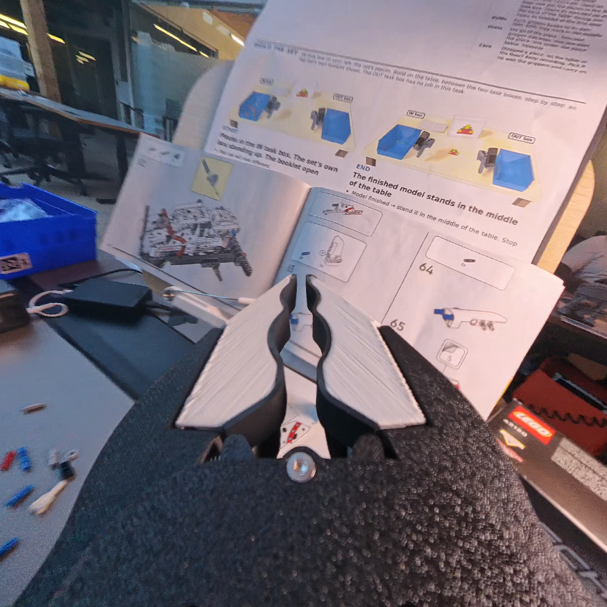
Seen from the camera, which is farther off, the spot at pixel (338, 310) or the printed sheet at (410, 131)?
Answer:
The printed sheet at (410, 131) is the more distant one.
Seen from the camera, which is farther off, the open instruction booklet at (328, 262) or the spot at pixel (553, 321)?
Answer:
The spot at pixel (553, 321) is the more distant one.
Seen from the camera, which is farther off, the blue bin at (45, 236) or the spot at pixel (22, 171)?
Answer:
The spot at pixel (22, 171) is the more distant one.
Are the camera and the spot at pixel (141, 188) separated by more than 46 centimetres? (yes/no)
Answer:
no
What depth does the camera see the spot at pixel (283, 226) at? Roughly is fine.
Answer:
It's 21 centimetres away.
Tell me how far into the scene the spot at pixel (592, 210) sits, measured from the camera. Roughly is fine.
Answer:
Approximately 252 centimetres.
